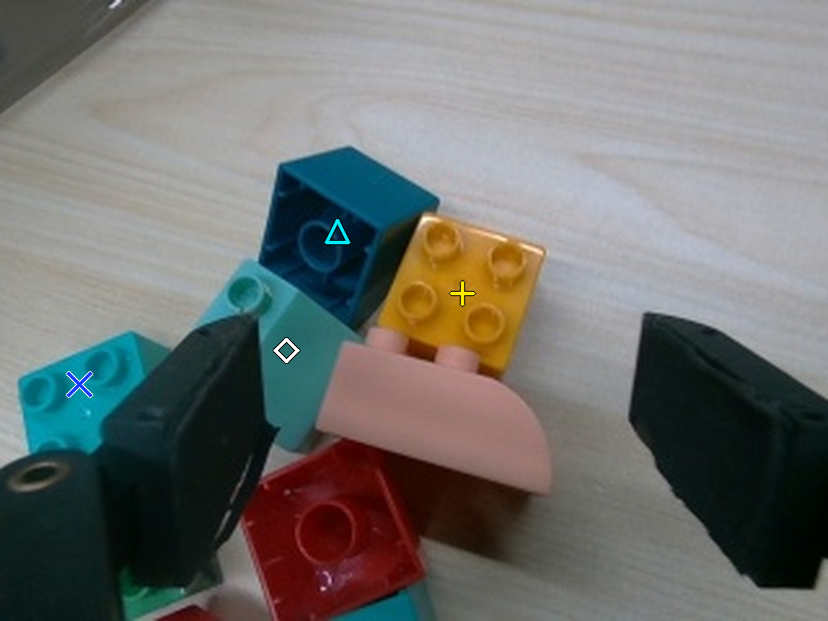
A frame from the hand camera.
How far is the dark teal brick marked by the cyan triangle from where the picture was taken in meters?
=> 0.136
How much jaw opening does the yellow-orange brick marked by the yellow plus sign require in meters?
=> 0.031
